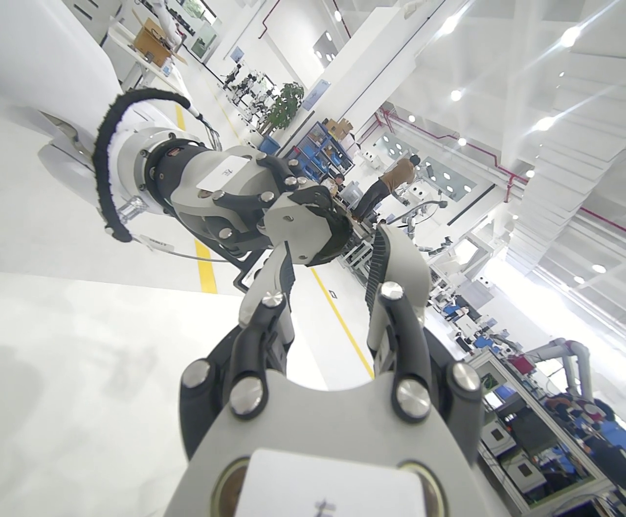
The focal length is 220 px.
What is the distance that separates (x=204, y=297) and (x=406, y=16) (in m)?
5.921

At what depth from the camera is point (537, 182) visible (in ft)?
13.705

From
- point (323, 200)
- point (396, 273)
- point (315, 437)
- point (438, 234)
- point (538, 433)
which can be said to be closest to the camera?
point (315, 437)

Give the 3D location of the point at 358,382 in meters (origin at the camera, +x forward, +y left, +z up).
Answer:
(1.858, -0.230, -1.202)

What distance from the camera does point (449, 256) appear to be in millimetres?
5823

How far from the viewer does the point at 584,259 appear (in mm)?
4757

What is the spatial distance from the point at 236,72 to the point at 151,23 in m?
4.887

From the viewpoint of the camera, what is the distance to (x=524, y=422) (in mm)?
2417

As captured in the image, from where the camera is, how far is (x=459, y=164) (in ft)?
20.405

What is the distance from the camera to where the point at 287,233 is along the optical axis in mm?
132

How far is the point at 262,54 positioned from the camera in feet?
19.324

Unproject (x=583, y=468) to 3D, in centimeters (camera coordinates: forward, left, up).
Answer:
(198.8, -234.6, -211.2)

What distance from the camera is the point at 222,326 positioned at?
18.03 inches

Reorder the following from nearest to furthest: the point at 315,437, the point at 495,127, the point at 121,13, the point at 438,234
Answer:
1. the point at 315,437
2. the point at 121,13
3. the point at 495,127
4. the point at 438,234

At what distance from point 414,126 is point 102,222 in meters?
7.512

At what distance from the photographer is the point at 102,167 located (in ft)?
0.362

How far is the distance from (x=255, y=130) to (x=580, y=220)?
7404mm

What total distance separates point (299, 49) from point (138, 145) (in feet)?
25.928

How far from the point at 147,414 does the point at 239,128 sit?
19.682 ft

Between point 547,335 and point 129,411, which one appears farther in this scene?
point 547,335

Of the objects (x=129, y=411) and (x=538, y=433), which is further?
(x=538, y=433)

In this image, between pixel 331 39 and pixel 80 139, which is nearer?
pixel 80 139

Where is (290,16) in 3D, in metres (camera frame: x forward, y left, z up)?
(5.710, 1.087, 5.869)
